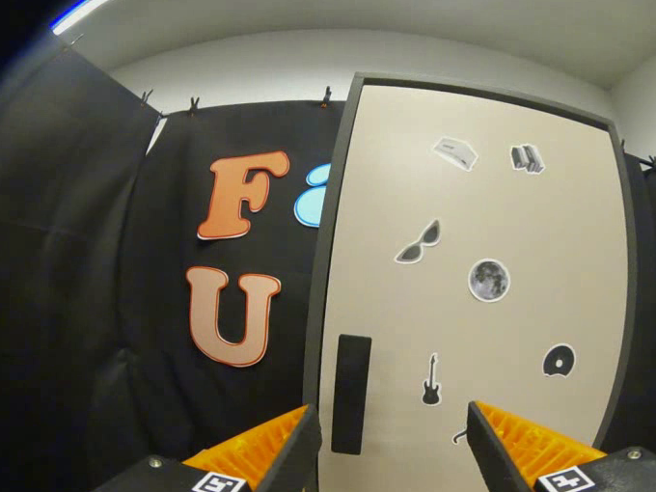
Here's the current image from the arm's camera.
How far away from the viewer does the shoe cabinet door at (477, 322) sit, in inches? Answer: 10.6 in or so.
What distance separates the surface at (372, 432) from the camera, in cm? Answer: Depth: 26.4 cm.
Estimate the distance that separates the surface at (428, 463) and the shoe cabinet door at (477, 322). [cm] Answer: Roughly 18.7 cm in a straight line.
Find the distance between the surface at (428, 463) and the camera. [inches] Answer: It's 9.6 in away.
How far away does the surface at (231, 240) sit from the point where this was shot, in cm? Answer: Roughly 87.7 cm.
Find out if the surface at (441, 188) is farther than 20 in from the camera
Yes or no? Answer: no
